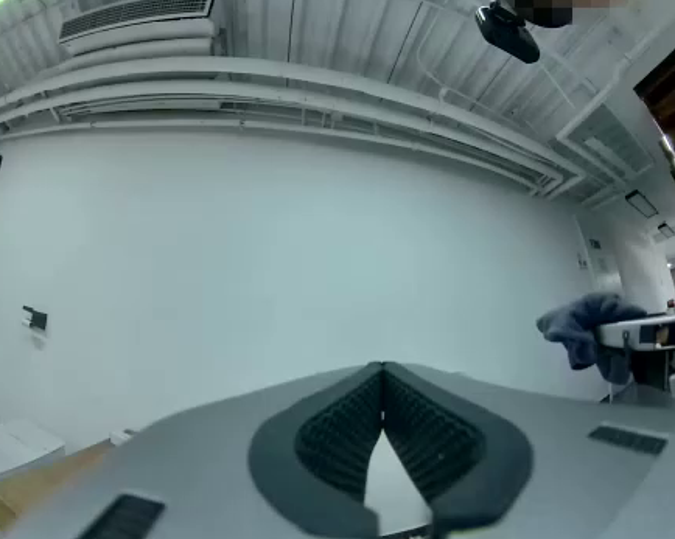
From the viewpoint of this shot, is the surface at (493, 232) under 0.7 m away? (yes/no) no
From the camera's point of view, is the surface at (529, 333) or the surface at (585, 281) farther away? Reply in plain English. That's the surface at (585, 281).
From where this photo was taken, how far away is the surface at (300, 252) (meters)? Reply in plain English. Depth: 1.23 m.
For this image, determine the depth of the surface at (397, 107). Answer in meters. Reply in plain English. 1.41 m from the camera.
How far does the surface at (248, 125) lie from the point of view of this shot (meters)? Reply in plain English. The surface at (248, 125) sits about 1.33 m away.
